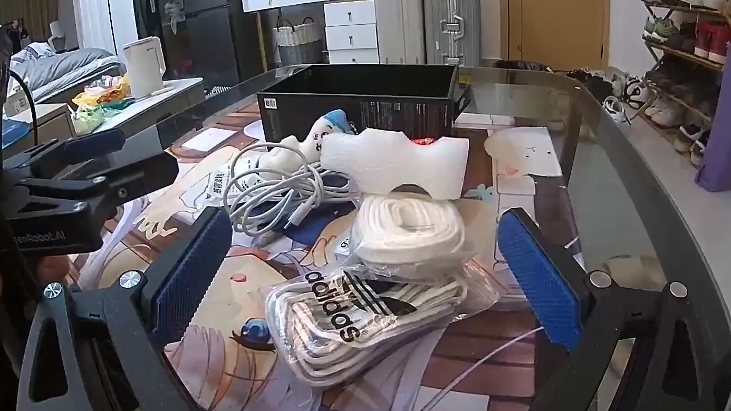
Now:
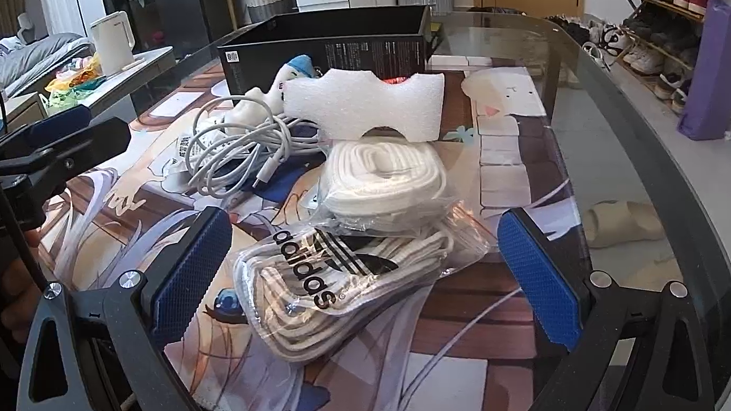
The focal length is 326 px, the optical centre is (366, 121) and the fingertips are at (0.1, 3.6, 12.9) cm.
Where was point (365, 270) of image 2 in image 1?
[387, 311]
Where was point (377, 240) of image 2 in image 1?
[400, 285]
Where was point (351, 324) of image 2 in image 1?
[370, 357]
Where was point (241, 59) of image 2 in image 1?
[279, 106]
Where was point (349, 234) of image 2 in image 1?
[375, 279]
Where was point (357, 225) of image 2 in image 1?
[384, 271]
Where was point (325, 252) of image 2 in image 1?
[352, 293]
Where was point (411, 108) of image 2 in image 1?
[437, 169]
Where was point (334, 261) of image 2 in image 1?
[359, 301]
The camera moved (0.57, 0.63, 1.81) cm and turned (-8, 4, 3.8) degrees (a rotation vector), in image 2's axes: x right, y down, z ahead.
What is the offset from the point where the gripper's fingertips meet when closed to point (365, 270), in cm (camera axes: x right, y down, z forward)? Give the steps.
Same point in image 1: (387, 311)
Lens distortion: too large to triangulate
Estimated depth ≈ 12.0 cm
Right of the camera ≈ 0.0 cm
Down from the camera ≈ 6.0 cm
From the fingertips = (right, down, depth) - fingertips = (0.0, 6.0, 12.0) - (0.1, 3.6, 12.9) = (-0.1, 2.4, -0.9) cm
Between the fingers? no
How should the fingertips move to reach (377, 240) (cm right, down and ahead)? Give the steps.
Same point in image 1: (400, 285)
Lens distortion: too large to triangulate
Estimated depth ≈ 13.2 cm
Right of the camera ≈ 0.5 cm
Down from the camera ≈ 5.1 cm
From the fingertips = (right, down, depth) - fingertips = (0.5, 5.1, 13.2) - (0.1, 3.6, 12.9) = (0.4, 1.5, 0.3) cm
Between the fingers? maybe
